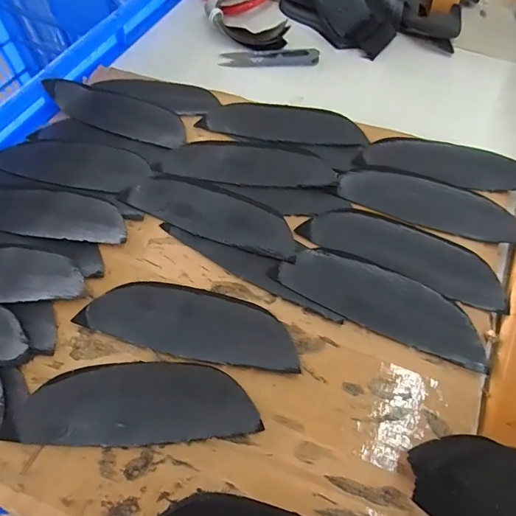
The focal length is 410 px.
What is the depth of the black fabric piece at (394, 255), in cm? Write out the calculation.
Endpoints: (300, 225), (507, 308)
Real size ≈ 16.3 cm
Size in pixels = √((507 − 300)² + (308 − 225)²) = 223 px
Distance = focal length × real size ÷ size in pixels = 410 × 16.3 ÷ 223 = 30.0 cm
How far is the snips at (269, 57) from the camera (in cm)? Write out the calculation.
Endpoints: (221, 58), (319, 55)
Real size ≈ 10.2 cm
Size in pixels = √((319 − 221)² + (58 − 55)²) = 98 px
Distance = focal length × real size ÷ size in pixels = 410 × 10.2 ÷ 98 = 42.7 cm
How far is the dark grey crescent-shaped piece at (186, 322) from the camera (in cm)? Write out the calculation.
Endpoints: (72, 319), (299, 361)
Real size ≈ 15.4 cm
Size in pixels = √((299 − 72)² + (361 − 319)²) = 231 px
Distance = focal length × real size ÷ size in pixels = 410 × 15.4 ÷ 231 = 27.3 cm
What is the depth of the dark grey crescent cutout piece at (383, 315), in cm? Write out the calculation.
Endpoints: (278, 266), (484, 348)
Real size ≈ 15.0 cm
Size in pixels = √((484 − 278)² + (348 − 266)²) = 222 px
Distance = focal length × real size ÷ size in pixels = 410 × 15.0 ÷ 222 = 27.7 cm
